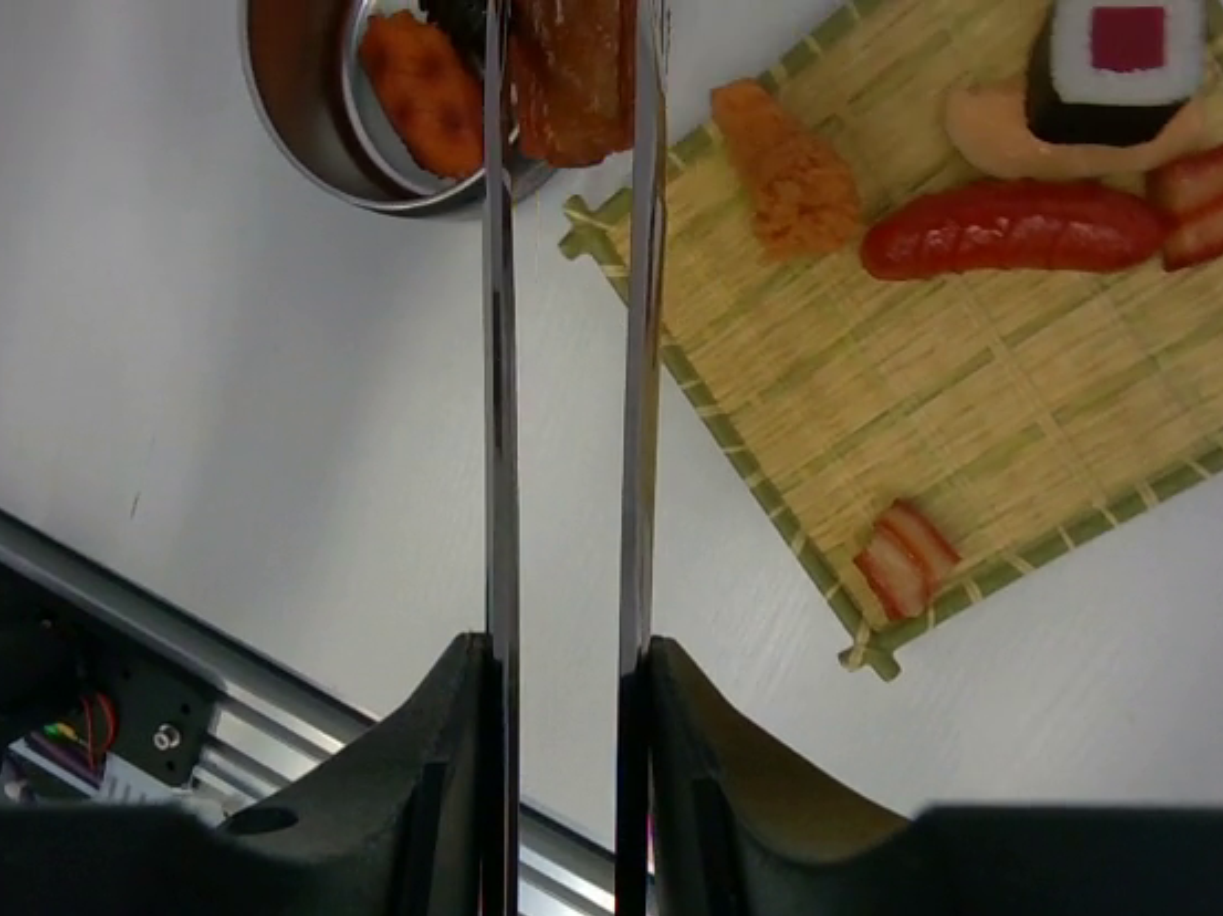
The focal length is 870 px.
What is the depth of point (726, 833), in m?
0.070
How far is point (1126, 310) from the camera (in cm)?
30.6
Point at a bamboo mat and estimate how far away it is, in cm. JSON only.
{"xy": [969, 399], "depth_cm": 32.8}
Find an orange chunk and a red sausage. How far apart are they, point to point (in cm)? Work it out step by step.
Orange chunk: pixel (792, 173), depth: about 29.3 cm
Red sausage: pixel (1014, 229), depth: about 28.9 cm
Gap in the image plane: about 7.6 cm
Depth gap = 29.3 - 28.9 = 0.4 cm
Total distance = sqrt(gap in the image plane^2 + depth gap^2) = sqrt(7.6^2 + 0.4^2) = 7.6 cm
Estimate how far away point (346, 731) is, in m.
0.449
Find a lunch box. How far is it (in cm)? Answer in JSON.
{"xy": [317, 138], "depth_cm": 33.8}
